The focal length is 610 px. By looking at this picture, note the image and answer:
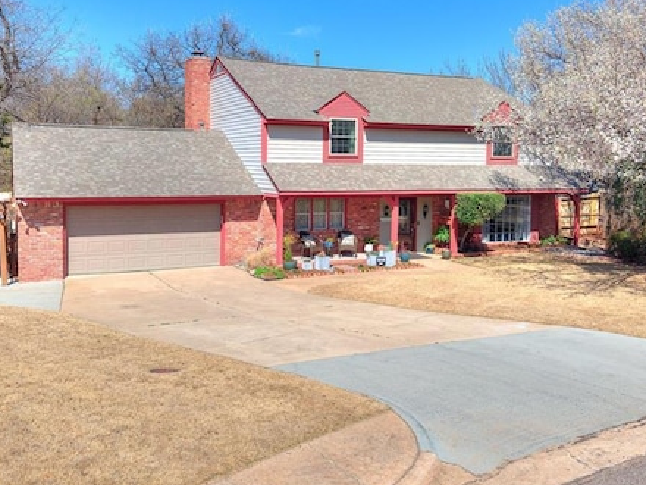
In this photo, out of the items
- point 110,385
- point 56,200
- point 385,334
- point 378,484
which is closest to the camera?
point 378,484

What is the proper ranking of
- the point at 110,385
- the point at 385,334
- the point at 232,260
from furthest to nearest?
1. the point at 232,260
2. the point at 385,334
3. the point at 110,385

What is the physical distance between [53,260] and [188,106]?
932 centimetres

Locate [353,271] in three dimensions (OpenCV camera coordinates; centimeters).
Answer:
(89, 84, 1811)

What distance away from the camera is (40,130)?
18522 mm

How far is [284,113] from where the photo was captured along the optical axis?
61.5 feet

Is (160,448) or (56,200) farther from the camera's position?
(56,200)

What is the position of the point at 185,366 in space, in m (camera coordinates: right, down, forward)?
(-1.92, 1.72, 8.51)

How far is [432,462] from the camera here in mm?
5813

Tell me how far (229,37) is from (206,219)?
27723 millimetres

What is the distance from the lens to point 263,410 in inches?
269

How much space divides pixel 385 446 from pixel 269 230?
13.3 m

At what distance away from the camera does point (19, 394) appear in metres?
7.18

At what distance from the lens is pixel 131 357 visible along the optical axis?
892 cm

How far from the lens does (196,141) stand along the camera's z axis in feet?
67.9

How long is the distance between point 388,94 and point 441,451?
1774 centimetres

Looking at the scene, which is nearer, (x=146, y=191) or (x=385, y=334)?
(x=385, y=334)

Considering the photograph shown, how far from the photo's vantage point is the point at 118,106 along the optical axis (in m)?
38.6

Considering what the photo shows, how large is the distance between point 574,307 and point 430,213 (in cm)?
921

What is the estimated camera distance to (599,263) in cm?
1917

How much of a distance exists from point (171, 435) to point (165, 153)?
573 inches

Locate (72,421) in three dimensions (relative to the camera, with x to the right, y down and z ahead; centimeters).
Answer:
(-263, 187, 641)

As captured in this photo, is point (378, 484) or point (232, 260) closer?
point (378, 484)
